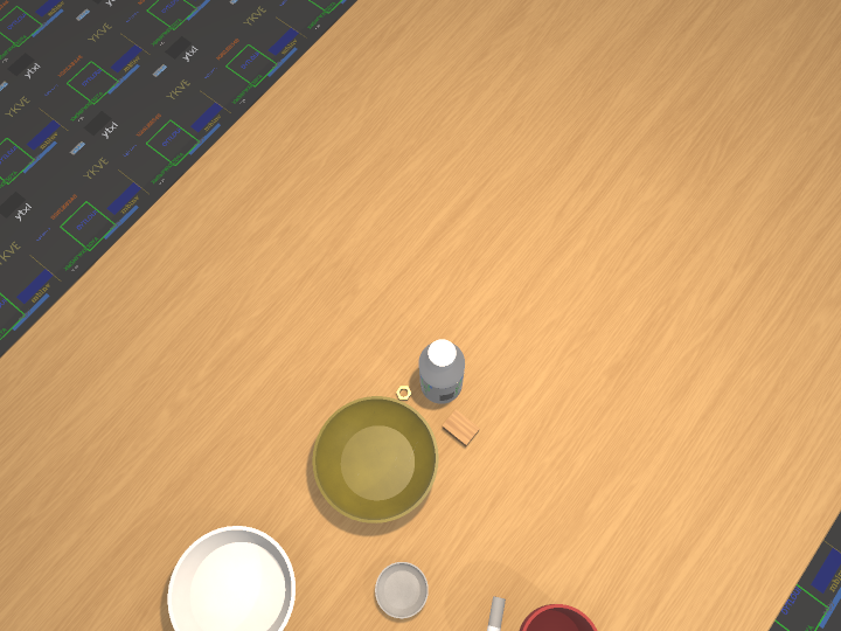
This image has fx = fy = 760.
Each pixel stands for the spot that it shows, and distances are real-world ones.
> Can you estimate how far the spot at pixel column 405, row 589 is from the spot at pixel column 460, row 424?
196 mm.
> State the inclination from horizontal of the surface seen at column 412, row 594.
2 deg.
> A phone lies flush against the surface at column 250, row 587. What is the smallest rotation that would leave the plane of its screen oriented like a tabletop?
0 deg.
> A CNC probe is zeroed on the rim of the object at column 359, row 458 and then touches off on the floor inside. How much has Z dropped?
36 mm.
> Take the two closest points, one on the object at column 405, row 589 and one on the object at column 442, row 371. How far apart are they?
188 mm.
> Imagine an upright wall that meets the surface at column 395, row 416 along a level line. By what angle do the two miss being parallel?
40 deg.
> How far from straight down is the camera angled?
19 deg.
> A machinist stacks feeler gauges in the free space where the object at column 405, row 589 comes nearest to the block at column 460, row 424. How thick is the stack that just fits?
147 mm.
